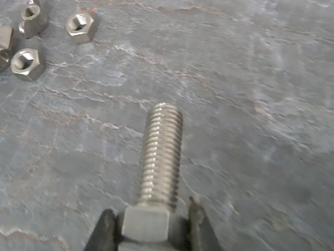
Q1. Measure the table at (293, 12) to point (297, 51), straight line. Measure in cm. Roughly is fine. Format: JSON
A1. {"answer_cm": 4}

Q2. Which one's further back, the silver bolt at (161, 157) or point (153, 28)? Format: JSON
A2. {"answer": "point (153, 28)"}

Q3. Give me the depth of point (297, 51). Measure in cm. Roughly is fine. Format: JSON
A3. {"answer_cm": 20}

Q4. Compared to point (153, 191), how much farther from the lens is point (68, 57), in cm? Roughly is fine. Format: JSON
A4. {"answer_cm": 12}

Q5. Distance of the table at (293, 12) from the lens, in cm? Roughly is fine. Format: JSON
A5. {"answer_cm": 21}

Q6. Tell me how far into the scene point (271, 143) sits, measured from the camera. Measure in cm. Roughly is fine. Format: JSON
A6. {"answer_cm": 18}

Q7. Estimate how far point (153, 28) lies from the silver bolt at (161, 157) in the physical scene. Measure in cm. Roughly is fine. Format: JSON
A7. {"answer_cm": 15}

